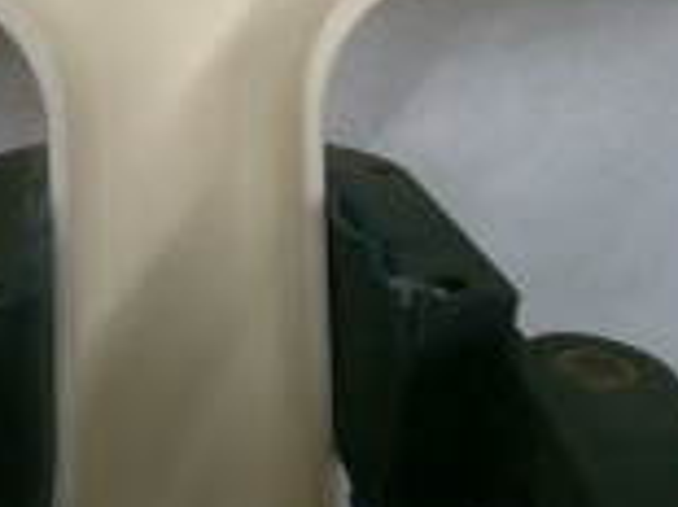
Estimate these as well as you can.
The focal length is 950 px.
nearest pick (the point at (400, 260), the point at (94, 2))	the point at (400, 260)
depth to the pan handle at pixel (199, 343)	94mm
the point at (636, 251)-the point at (159, 356) closer to camera	the point at (159, 356)
lens-to-point at (518, 142) distance	117mm
line length the point at (505, 469) to the pan handle at pixel (199, 343)	36mm
the point at (505, 469) depth	68mm
estimated depth of the point at (636, 19)	119mm
point-to-point distance the point at (518, 142)–the point at (636, 251)	19mm
